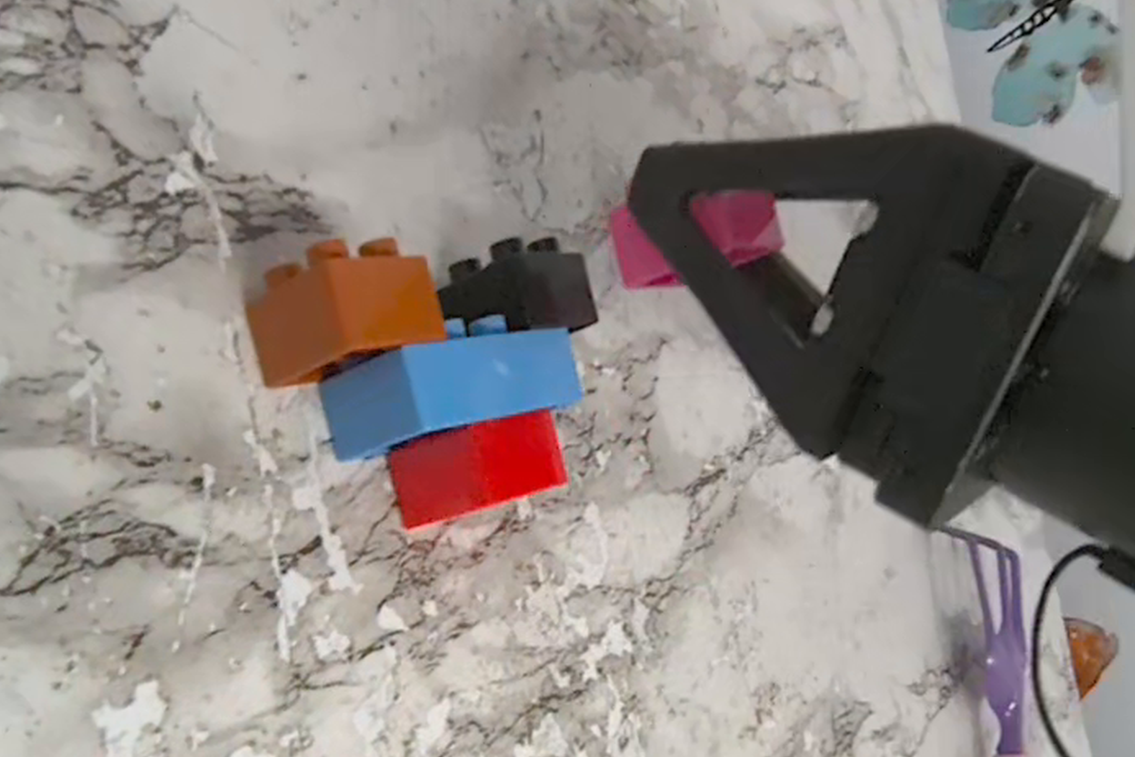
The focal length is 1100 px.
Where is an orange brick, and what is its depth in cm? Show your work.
Position in the image: (348, 307)
Edge pixels: (250, 334), (429, 274)
Apparent span = sqrt((429 - 250)^2 + (334 - 274)^2) = 189 px
Real span ≈ 4.3 cm
Depth = focal length * real span / apparent span = 1100 * 4.3 / 189 = 25.0 cm
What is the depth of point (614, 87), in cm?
40.1
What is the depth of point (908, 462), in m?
0.210
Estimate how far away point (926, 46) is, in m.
0.688
